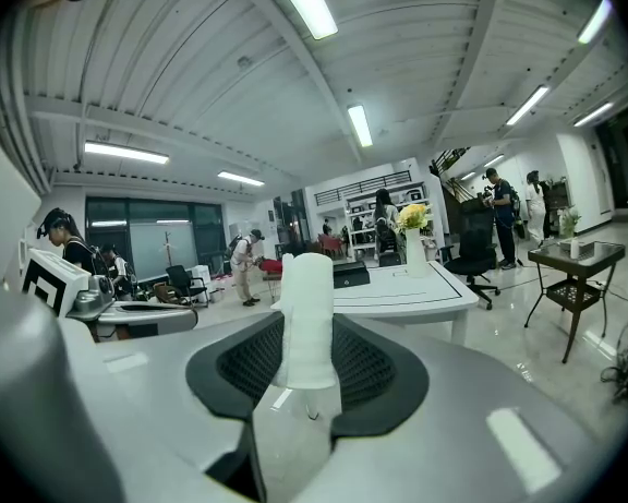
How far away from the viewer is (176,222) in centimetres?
341.5

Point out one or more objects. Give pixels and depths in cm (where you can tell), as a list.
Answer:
- cylinder (309,316)
- box (350,276): 81.0 cm

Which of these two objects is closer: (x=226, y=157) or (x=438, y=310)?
(x=438, y=310)

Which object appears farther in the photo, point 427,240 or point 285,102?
point 427,240

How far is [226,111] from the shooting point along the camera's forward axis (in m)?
1.575

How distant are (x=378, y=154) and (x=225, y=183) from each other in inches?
166.84

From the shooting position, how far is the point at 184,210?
3685 mm

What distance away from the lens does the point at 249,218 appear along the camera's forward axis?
4.895 metres

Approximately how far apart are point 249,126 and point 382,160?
3.374m

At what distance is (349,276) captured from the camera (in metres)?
0.811

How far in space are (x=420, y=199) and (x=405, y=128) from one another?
5.230ft

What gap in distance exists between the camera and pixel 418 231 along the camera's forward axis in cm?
69.6

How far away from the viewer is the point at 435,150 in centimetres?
309.6

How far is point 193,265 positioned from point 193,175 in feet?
7.510

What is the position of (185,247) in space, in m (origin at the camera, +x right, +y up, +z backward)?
(-3.331, 0.056, -3.632)

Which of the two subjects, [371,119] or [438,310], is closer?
[438,310]

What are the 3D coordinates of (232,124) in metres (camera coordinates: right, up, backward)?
(-1.208, 1.852, -1.867)

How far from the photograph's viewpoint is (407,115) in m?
2.128
